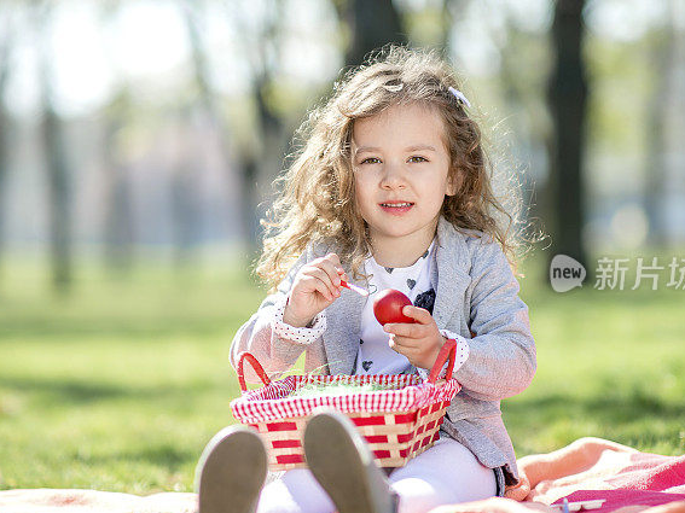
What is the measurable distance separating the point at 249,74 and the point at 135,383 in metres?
17.8

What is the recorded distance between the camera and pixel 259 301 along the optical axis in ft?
55.1

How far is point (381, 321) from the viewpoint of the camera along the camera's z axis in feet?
8.82

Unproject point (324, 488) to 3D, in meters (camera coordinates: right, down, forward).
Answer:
(-0.04, 0.56, 2.31)

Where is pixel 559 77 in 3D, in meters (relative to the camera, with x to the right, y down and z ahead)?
(3.05, -2.50, 13.47)

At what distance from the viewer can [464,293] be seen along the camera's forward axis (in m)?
3.16

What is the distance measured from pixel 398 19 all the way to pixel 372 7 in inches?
13.5

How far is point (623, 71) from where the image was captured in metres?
29.5

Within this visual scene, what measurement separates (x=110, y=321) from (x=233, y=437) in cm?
1268

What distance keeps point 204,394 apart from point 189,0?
19475mm

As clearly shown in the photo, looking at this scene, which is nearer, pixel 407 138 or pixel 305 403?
pixel 305 403

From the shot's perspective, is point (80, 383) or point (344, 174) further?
point (80, 383)

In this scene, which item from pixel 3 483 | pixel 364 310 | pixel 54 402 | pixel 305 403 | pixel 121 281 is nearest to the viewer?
pixel 305 403

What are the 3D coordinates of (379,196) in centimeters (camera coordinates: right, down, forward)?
(12, -20, 317)

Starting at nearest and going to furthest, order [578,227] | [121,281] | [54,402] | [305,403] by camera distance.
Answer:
[305,403] < [54,402] < [578,227] < [121,281]

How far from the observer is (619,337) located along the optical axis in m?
8.47

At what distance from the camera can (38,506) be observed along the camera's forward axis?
333 cm

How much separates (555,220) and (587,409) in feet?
28.2

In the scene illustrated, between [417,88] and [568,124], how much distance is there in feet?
34.9

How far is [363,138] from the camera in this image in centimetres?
329

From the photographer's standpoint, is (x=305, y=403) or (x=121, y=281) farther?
(x=121, y=281)

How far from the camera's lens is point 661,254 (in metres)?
21.5

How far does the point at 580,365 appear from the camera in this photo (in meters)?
6.90
